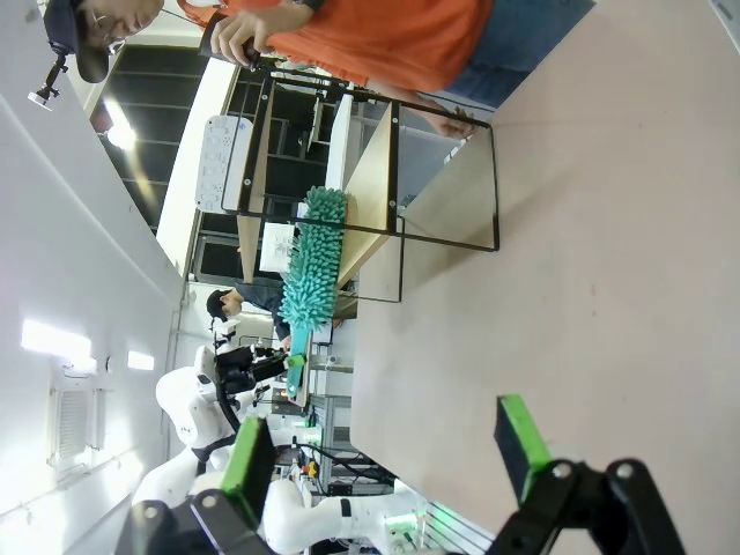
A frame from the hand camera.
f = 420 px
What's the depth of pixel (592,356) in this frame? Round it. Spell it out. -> thirty-five centimetres
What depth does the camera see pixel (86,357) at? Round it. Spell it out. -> two hundred seventy-eight centimetres
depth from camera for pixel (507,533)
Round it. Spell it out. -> eight centimetres
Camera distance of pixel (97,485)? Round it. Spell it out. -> two hundred eighty centimetres
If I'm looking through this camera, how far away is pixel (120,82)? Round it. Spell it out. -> five hundred two centimetres
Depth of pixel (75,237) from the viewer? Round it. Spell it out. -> two hundred forty-eight centimetres
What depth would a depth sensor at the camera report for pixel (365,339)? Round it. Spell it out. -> one hundred sixteen centimetres
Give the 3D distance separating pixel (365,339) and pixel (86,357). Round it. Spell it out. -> two hundred eighty-four centimetres
